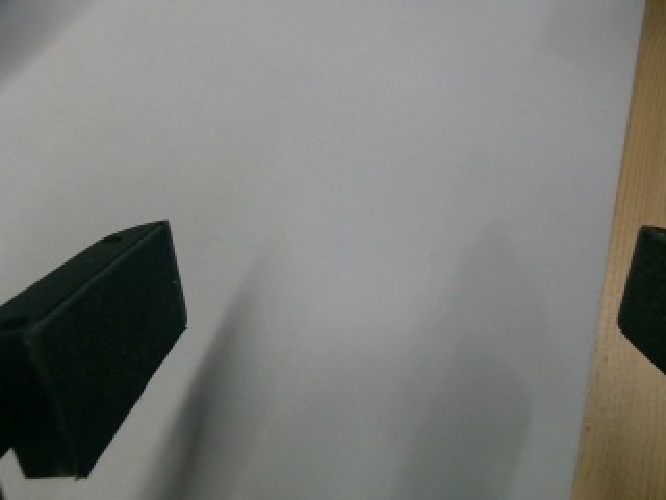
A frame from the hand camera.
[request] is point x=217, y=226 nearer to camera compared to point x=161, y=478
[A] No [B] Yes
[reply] A
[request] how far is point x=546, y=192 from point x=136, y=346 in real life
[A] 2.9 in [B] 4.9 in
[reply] B
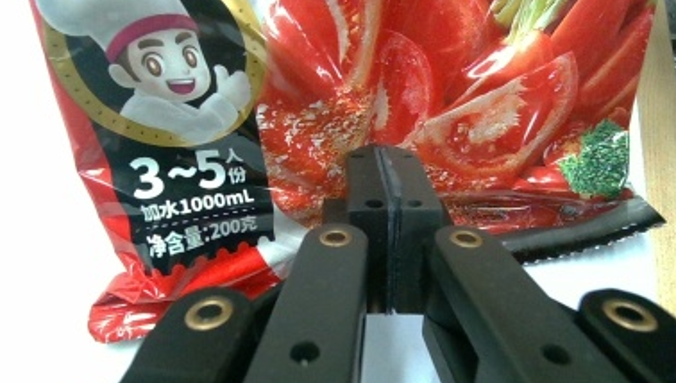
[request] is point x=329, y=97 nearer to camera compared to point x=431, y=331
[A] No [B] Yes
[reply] A
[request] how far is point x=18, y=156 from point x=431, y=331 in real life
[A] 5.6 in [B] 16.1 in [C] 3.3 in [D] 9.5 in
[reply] A
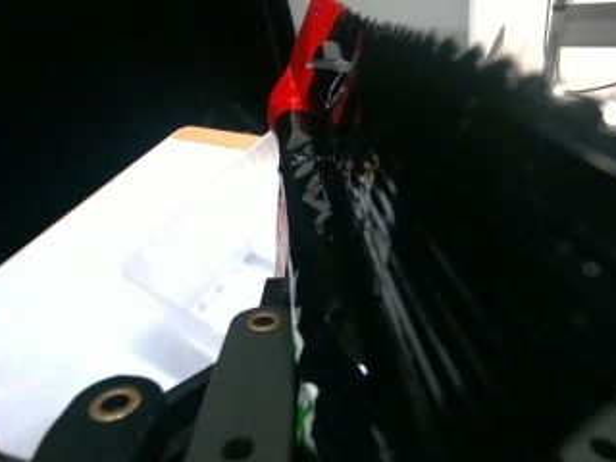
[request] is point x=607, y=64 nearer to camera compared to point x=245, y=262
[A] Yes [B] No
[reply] B
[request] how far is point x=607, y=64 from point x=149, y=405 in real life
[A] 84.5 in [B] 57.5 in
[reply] A
